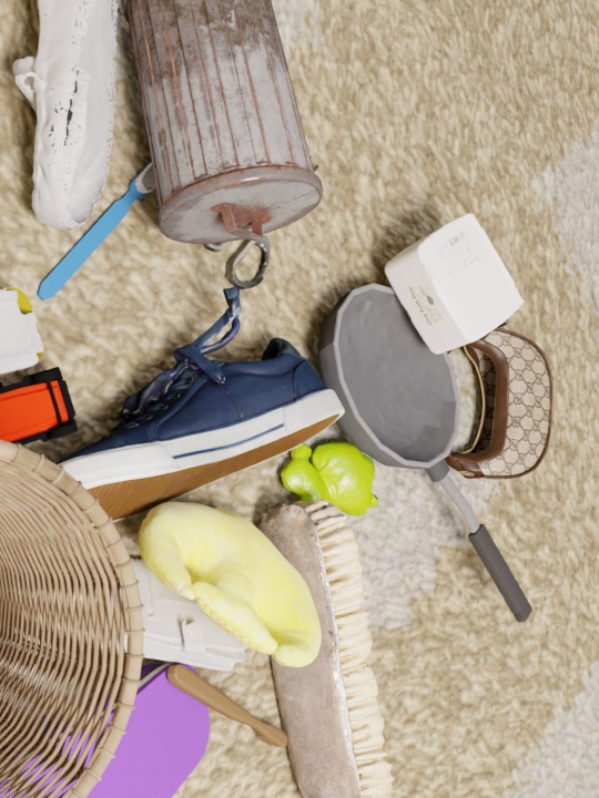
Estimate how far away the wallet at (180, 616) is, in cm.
79.2
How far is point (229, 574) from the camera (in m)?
0.751
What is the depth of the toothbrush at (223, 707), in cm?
81.2
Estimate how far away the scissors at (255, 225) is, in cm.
92.4
